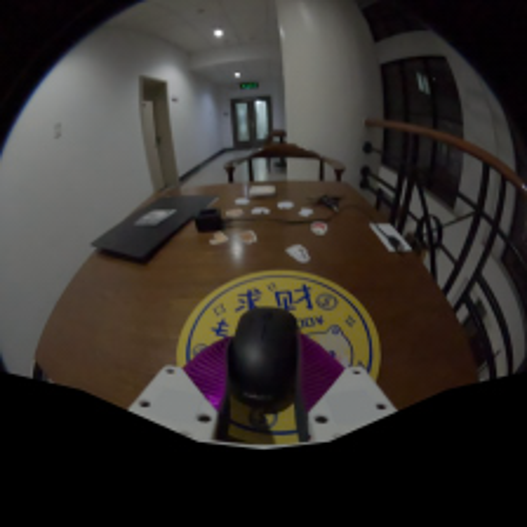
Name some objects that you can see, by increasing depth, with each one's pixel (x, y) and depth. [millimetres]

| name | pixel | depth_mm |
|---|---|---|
| round yellow mouse pad | [321, 307] | 238 |
| small paper sticker | [299, 252] | 331 |
| white rectangular card | [384, 231] | 371 |
| small paper sticker | [248, 238] | 372 |
| small paper sticker | [217, 238] | 377 |
| small black box | [208, 219] | 388 |
| small paper sticker | [318, 229] | 390 |
| black laptop | [147, 229] | 408 |
| wooden chair | [274, 149] | 1193 |

